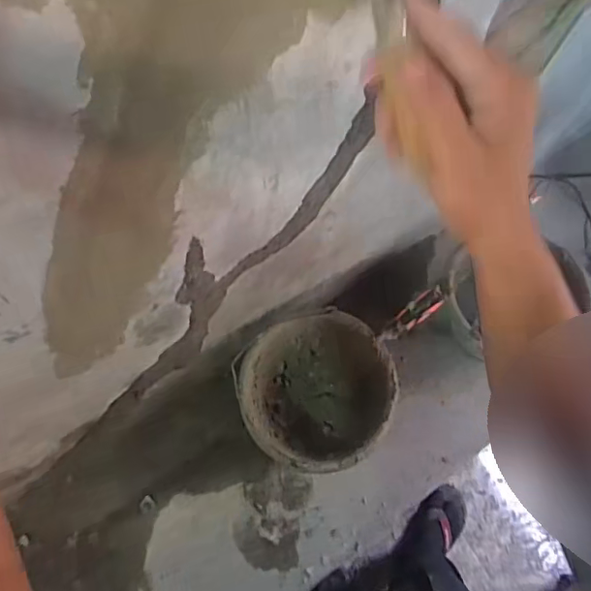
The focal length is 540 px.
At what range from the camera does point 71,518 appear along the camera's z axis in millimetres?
942

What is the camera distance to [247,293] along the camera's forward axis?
83.7 cm

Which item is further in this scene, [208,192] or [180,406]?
[180,406]

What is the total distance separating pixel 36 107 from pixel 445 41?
0.278 meters

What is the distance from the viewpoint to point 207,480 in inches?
38.45

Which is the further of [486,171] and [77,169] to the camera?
[77,169]

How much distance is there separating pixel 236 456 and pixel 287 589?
23.5 cm

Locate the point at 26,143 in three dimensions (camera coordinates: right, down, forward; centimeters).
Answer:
(-20.0, -11.3, 40.1)

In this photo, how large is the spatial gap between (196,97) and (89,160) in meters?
0.102

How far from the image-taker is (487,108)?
0.308 meters

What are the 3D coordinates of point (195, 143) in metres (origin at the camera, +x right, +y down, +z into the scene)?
(-0.092, -0.140, 0.495)

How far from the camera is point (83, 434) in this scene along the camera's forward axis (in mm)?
895

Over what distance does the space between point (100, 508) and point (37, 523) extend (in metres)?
0.104

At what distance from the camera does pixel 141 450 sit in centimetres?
98.5

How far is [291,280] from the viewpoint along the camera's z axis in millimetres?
890

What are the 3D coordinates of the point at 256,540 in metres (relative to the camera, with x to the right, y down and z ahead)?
(-0.068, 0.424, 0.933)

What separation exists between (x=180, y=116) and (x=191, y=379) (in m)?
0.661

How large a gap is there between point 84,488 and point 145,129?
2.431 ft

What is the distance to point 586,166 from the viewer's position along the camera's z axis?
1.295 m

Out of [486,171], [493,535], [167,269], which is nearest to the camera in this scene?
[486,171]

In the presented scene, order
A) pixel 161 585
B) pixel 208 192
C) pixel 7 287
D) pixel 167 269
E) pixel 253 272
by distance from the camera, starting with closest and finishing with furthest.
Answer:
1. pixel 7 287
2. pixel 208 192
3. pixel 167 269
4. pixel 253 272
5. pixel 161 585

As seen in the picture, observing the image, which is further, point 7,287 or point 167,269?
point 167,269

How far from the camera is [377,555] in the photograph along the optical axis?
1422 millimetres
